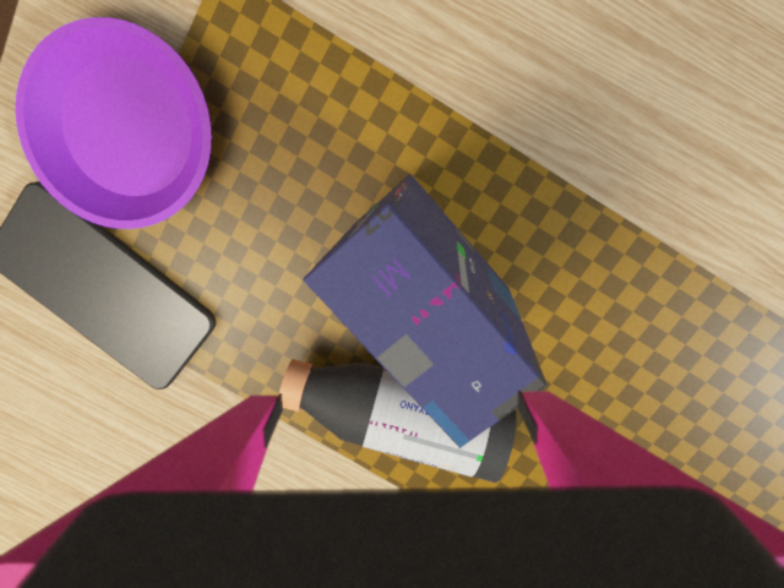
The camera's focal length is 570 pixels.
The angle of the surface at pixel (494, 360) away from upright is 90°.
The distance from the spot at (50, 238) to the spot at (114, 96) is 9.9 cm.
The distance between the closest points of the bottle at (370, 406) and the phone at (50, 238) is 5.7 cm.
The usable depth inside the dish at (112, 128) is 1.5 cm.
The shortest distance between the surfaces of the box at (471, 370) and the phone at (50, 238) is 11.3 cm.
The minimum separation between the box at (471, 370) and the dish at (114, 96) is 8.9 cm.
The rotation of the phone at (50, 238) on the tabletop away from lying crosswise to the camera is 40°.
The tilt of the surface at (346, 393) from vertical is 49°.
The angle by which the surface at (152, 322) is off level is 0°.
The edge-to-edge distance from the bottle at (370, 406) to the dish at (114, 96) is 11.1 cm.
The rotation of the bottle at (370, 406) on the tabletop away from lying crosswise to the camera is 15°.
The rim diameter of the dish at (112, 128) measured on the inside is 10.5 cm.
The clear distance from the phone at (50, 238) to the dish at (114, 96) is 1.1 cm.
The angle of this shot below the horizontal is 73°.
